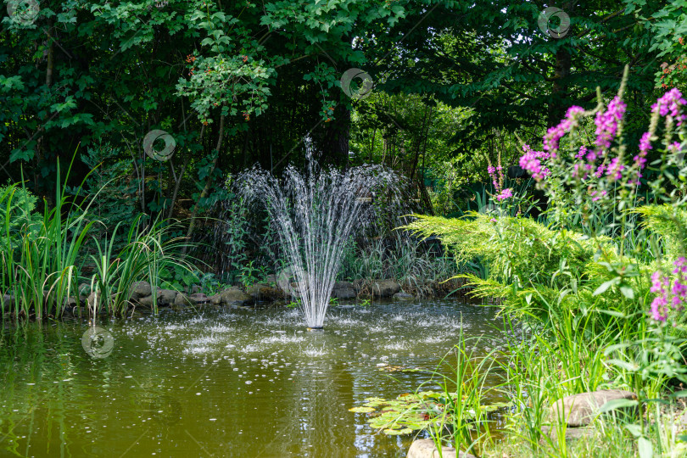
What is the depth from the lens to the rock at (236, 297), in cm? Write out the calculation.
Edge pixels: (221, 296), (251, 296)
True size parallel to the image plane ≈ 32.6 cm
Size in pixels = 251 - 221 = 30 px
Focal length ≈ 580 px
Distance = focal length × true size / size in pixels = 580 × 32.6 / 30 = 630.3 cm
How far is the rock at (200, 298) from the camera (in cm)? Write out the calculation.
Edge pixels: (189, 299), (208, 298)
True size parallel to the image plane ≈ 20.6 cm
Size in pixels = √((208 - 189)² + (299 - 298)²) = 19 px
Distance = focal length × true size / size in pixels = 580 × 20.6 / 19 = 628.8 cm
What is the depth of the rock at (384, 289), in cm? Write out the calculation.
Edge pixels: (371, 289), (400, 287)
True size parallel to the image plane ≈ 34.1 cm
Size in pixels = √((400 - 371)² + (289 - 287)²) = 29 px
Distance = focal length × true size / size in pixels = 580 × 34.1 / 29 = 682.0 cm
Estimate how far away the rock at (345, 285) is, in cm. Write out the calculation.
Edge pixels: (334, 285), (352, 284)
True size parallel to the image plane ≈ 22.5 cm
Size in pixels = √((352 - 334)² + (285 - 284)²) = 18 px
Distance = focal length × true size / size in pixels = 580 × 22.5 / 18 = 725.0 cm
